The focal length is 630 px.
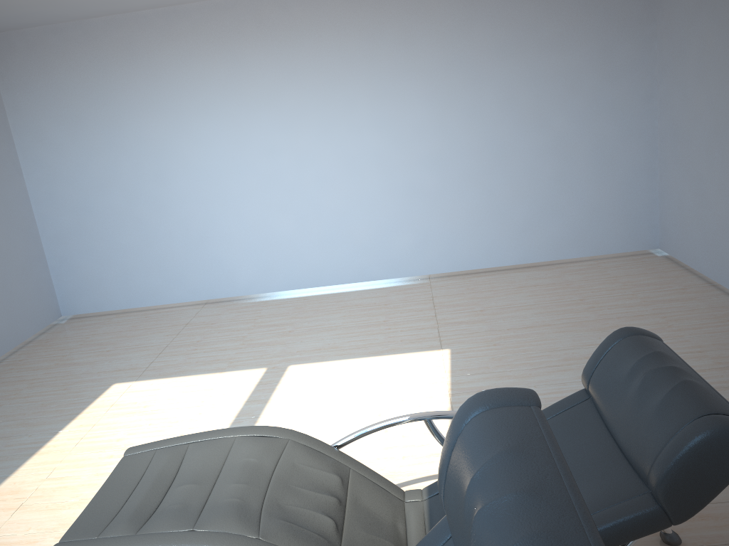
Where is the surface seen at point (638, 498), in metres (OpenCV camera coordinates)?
(0.75, 0.62, 1.72)

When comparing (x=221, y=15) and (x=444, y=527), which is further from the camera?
(x=221, y=15)

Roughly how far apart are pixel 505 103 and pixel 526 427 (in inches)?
210

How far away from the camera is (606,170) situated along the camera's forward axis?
6.14 meters

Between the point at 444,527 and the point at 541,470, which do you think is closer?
the point at 541,470

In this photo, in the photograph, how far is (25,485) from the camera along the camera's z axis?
11.9 feet

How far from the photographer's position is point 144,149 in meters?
6.31

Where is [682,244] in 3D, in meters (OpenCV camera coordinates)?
(2.90, -0.26, 5.76)

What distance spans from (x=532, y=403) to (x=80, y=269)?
6394mm

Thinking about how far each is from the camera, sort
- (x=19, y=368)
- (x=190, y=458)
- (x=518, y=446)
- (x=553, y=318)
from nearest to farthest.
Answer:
1. (x=518, y=446)
2. (x=190, y=458)
3. (x=553, y=318)
4. (x=19, y=368)

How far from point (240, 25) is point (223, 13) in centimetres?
19

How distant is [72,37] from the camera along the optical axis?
6.05 meters

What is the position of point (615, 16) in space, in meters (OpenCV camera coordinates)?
(2.29, -2.34, 5.77)

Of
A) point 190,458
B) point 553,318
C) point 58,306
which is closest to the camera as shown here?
point 190,458

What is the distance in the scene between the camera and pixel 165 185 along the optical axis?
6.40m

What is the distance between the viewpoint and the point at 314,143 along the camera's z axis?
6.21 metres

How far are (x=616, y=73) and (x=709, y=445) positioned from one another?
5102 mm

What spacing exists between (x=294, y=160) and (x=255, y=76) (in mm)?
872

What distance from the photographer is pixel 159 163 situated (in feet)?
20.8

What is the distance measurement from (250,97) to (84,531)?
192 inches

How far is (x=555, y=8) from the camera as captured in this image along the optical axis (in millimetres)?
5772

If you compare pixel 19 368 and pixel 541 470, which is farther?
pixel 19 368

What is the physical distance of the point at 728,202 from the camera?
191 inches
